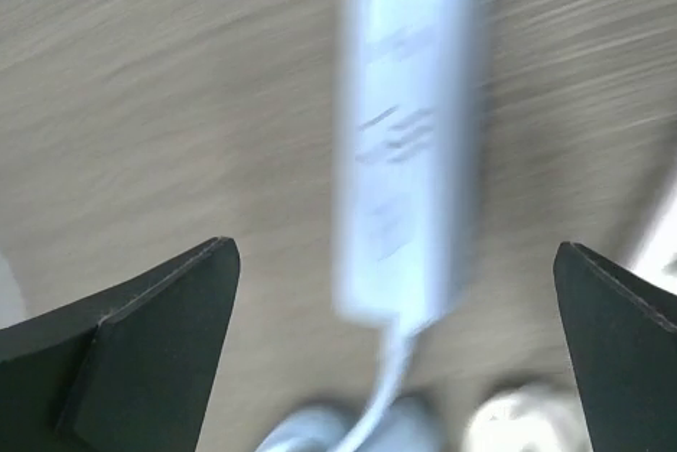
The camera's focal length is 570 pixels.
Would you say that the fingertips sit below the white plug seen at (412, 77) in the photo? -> yes
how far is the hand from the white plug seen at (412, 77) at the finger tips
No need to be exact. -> 89 mm
